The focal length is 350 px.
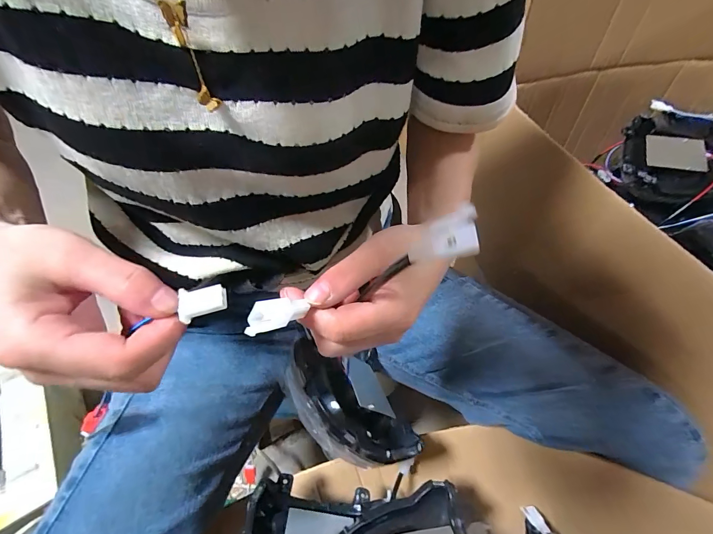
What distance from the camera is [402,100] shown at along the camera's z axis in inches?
9.09

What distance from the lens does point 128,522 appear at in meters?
0.264

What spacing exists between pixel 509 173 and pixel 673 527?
1.218 ft

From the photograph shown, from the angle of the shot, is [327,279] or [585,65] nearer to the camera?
[327,279]

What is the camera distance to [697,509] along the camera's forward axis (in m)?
0.242

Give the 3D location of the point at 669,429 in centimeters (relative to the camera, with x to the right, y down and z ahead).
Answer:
(25.1, 13.0, 28.3)

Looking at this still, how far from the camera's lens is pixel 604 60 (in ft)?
1.737

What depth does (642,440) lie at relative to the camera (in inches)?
11.45

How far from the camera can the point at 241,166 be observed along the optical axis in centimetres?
22.6

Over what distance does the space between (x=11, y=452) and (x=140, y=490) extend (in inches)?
17.52

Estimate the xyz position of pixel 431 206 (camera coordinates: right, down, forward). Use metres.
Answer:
(0.053, -0.043, 0.251)

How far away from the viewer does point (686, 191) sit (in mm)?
518

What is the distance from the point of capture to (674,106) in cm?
56.4

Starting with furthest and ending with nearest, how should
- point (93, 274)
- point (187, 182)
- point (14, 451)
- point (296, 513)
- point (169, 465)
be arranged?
1. point (14, 451)
2. point (296, 513)
3. point (169, 465)
4. point (187, 182)
5. point (93, 274)

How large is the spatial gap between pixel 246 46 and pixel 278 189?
0.086m

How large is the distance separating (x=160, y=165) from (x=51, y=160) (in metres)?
0.204

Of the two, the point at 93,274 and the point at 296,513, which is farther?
the point at 296,513

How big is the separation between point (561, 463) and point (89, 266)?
1.360 ft

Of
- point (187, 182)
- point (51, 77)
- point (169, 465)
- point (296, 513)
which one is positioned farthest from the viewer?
point (296, 513)

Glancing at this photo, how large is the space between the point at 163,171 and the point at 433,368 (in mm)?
313

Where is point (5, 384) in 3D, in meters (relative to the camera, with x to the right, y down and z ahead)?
(-0.597, 0.201, 0.600)

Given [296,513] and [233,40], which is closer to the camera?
[233,40]

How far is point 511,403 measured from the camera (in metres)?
0.345
